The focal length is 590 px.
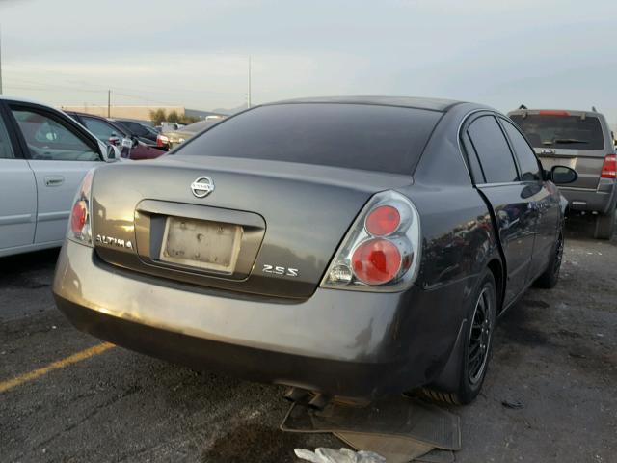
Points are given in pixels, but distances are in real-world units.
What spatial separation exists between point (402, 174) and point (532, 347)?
6.61ft

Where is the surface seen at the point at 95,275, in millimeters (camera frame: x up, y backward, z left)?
(-190, -2559, 919)

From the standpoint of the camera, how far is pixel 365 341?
2119 millimetres

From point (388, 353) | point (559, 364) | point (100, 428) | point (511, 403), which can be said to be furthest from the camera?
point (559, 364)

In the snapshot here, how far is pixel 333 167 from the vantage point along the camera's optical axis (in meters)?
2.68

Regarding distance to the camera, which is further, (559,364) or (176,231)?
(559,364)

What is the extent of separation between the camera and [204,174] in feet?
7.98

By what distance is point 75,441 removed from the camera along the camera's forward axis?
2.50 m

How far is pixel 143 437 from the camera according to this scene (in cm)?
256

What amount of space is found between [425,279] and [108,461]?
1457 millimetres

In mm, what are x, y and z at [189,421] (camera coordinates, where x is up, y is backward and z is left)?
(-870, -2719, 547)

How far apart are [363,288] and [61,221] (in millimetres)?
3790

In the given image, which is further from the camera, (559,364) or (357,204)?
(559,364)

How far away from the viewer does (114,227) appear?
2.56 m

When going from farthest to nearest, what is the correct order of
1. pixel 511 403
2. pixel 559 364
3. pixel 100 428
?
pixel 559 364 → pixel 511 403 → pixel 100 428

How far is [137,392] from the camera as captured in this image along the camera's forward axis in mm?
2975

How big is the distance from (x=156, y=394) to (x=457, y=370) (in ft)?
4.83

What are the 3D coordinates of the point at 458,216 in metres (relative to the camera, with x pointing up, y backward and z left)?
(0.07, -2.61, -0.66)

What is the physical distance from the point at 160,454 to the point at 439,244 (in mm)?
1431

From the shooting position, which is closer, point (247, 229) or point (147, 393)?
point (247, 229)

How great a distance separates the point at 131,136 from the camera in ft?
35.8

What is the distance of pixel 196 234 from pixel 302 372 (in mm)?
692

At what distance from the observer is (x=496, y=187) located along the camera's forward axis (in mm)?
3340
